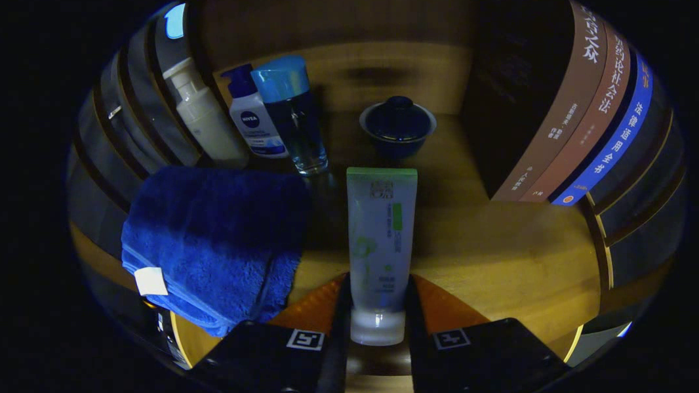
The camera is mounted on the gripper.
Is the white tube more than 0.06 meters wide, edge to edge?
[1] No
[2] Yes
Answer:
1
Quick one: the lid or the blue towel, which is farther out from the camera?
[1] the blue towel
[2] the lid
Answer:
2
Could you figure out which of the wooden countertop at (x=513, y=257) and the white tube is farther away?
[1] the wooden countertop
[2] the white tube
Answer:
1
